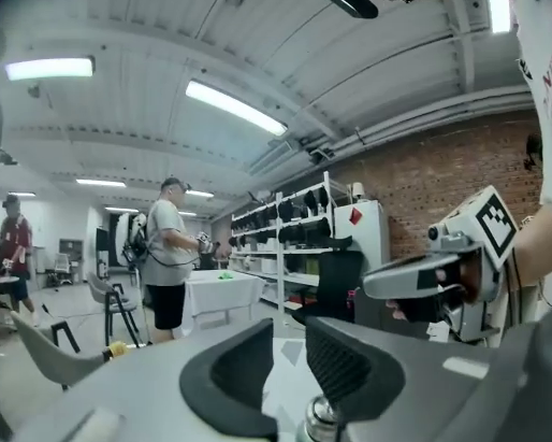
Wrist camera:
Between point (322, 166) and point (247, 166), the one lying at greater depth is point (247, 166).
Of point (273, 224) and point (279, 298), the lower depth value goes to point (279, 298).
The camera is separated from point (407, 129) by 1.62m.
The z-distance from the camera to point (372, 243) is 1.50m.
From where the picture was taken, point (253, 171) is about 3.30m away.
The straight-line distance between point (253, 171) and point (247, 166) is 0.36m.
